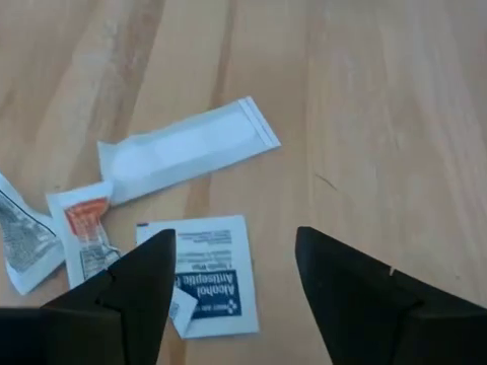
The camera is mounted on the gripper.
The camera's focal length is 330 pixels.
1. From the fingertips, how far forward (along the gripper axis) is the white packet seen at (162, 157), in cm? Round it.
6 cm
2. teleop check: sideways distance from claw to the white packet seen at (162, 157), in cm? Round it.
left 3 cm
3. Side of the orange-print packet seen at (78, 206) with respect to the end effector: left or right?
left
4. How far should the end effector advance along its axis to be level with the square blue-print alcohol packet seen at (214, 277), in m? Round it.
0.02 m
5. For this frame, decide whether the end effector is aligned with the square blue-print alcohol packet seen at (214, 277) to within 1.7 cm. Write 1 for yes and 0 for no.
0
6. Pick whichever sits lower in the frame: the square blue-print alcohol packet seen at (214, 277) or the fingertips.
the square blue-print alcohol packet seen at (214, 277)
